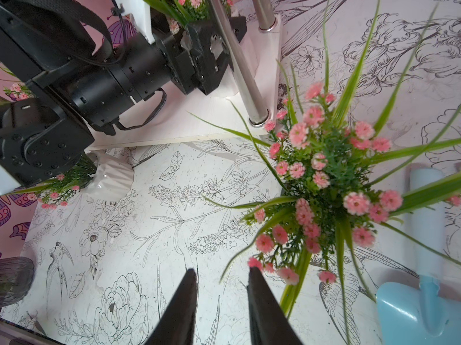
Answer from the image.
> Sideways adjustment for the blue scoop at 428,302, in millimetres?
184 millimetres to the right or so.
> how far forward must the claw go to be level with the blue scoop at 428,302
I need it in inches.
About 1.7 inches, forward only.
